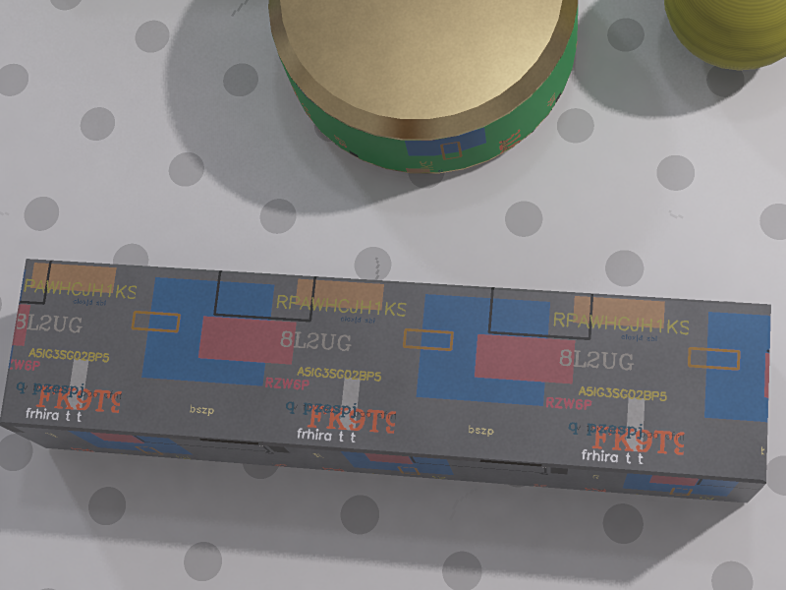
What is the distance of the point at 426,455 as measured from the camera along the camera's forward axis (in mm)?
361

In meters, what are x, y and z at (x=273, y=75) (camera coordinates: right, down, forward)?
(-0.035, -0.065, 0.433)

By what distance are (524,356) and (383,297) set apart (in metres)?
0.039

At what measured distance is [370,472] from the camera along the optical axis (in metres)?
0.396

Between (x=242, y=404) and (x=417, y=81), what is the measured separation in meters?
0.097

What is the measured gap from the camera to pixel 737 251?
1.328 feet

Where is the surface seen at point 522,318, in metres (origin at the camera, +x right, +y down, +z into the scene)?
(0.032, 0.006, 0.367)

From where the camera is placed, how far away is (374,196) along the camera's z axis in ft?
1.378

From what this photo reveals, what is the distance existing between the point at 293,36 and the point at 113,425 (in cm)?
11.5

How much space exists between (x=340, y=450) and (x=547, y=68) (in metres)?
0.116

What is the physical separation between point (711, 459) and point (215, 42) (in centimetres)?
19.3

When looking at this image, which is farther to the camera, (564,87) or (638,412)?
(564,87)

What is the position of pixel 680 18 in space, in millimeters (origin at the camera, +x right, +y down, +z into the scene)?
(77, -74, 395)

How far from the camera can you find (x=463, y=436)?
36.1 cm

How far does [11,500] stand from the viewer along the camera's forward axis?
1.339ft

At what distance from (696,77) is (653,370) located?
0.102 metres

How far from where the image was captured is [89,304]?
38.0cm

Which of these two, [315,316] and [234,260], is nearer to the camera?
[315,316]

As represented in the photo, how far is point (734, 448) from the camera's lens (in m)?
0.353

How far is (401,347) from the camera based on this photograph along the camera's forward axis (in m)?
0.369

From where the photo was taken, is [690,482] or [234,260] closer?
[690,482]
